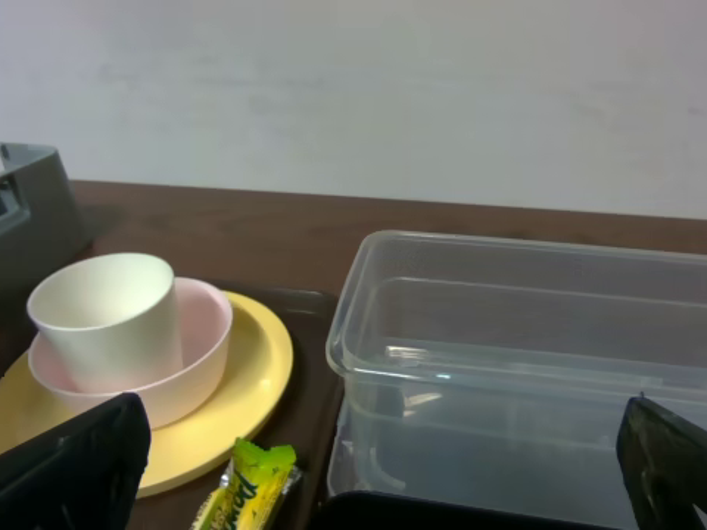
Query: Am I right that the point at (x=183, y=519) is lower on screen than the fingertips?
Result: Yes.
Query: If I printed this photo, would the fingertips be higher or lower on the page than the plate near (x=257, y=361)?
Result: In the photo, the fingertips appear lower than the plate near (x=257, y=361).
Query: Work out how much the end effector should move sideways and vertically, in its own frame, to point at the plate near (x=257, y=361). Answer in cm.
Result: The gripper should go 8.8 centimetres to the left and 13.5 centimetres down.
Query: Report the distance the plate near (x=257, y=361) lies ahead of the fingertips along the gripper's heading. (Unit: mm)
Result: I'd say 210 millimetres.
